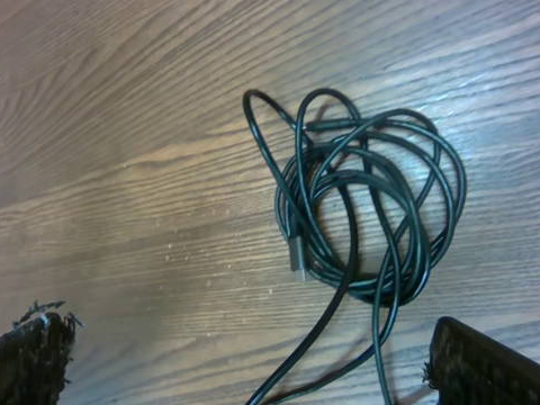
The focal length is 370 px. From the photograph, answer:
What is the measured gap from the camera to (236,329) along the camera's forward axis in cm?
28.6

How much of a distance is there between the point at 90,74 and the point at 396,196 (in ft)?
1.006

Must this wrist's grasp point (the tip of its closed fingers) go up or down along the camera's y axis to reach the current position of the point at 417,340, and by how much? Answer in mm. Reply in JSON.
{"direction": "down", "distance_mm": 53}

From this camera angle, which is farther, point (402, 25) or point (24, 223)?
point (24, 223)

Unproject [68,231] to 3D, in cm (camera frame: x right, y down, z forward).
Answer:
(-20.6, 2.9, 36.3)

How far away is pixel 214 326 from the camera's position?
294 millimetres

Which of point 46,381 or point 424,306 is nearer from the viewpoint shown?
point 46,381

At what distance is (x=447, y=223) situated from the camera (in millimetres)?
222

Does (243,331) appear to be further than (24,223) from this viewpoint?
No

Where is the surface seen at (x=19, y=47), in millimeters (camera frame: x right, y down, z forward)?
(-280, -173, 393)

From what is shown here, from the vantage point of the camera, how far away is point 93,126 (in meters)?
0.347

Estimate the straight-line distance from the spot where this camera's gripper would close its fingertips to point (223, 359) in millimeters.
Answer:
219

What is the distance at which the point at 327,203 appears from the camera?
0.256m

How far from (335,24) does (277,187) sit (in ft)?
0.394

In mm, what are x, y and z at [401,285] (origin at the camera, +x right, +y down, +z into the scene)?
(80, 51, 226)

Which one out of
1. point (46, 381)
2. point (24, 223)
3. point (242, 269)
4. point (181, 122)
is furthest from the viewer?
point (24, 223)

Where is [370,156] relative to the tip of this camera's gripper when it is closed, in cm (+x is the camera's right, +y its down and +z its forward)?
(6.7, -6.3, 13.7)

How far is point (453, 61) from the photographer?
0.735 ft

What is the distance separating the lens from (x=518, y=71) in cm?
21.1

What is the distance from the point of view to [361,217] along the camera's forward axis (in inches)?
9.72

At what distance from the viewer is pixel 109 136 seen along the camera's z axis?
1.111ft

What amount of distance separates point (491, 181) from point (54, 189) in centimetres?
38.6

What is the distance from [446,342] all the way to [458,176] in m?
0.157

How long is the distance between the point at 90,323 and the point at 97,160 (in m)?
0.160

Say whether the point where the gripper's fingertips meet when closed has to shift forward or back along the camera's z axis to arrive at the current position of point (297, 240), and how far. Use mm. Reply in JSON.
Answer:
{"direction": "forward", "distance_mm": 155}

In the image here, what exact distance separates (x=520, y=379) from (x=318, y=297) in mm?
197

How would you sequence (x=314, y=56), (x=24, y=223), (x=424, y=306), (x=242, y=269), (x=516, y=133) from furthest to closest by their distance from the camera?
(x=24, y=223) → (x=242, y=269) → (x=314, y=56) → (x=424, y=306) → (x=516, y=133)
